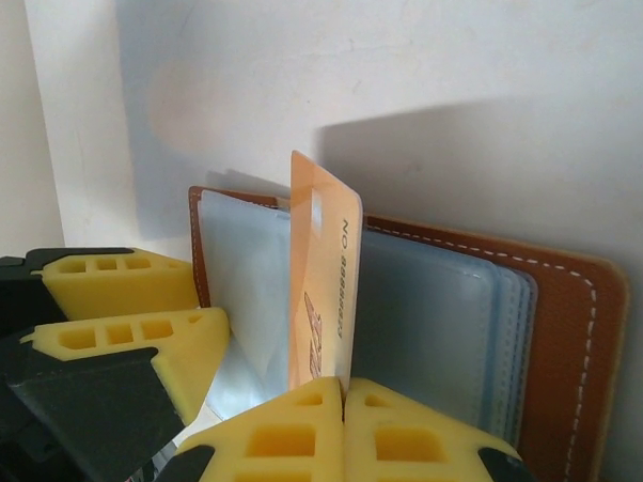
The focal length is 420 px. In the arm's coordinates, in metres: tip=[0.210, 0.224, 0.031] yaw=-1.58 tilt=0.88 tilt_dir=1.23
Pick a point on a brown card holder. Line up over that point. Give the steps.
Brown card holder: pixel (575, 352)
Where the gripper would land: (394, 376)
Gap right in the picture ≈ 0.040 m
Gap up in the picture ≈ 0.020 m
Picture right, in the arm's axes = (cos(yaw), sin(yaw)) = (cos(-1.58), sin(-1.58)) = (-0.009, -1.000)
Picture up, in the arm's axes = (-sin(yaw), cos(yaw)) = (1.000, -0.009)
Move = gap right × picture right + gap up × picture up = 0.040 × (-0.009, -1.000) + 0.020 × (1.000, -0.009) = (0.020, -0.040) m
New position = tip + move = (0.210, 0.224) + (0.020, -0.040) = (0.230, 0.184) m
Length of the move = √(0.020² + (-0.040)²) = 0.045 m
Lined up before moving (within 0.02 m)? 0.045 ≥ 0.02, so no
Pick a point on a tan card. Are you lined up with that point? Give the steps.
Tan card: pixel (326, 210)
Where the gripper would land: (394, 376)
Gap right in the picture ≈ -0.005 m
Gap up in the picture ≈ 0.042 m
Picture right, in the arm's axes = (cos(yaw), sin(yaw)) = (cos(-1.58), sin(-1.58)) = (-0.009, -1.000)
Picture up, in the arm's axes = (-sin(yaw), cos(yaw)) = (1.000, -0.009)
Move = gap right × picture right + gap up × picture up = -0.005 × (-0.009, -1.000) + 0.042 × (1.000, -0.009) = (0.042, 0.005) m
New position = tip + move = (0.210, 0.224) + (0.042, 0.005) = (0.252, 0.229) m
Length of the move = √(0.042² + 0.005²) = 0.042 m
Lined up (within 0.02 m)? 0.042 ≥ 0.02, so no
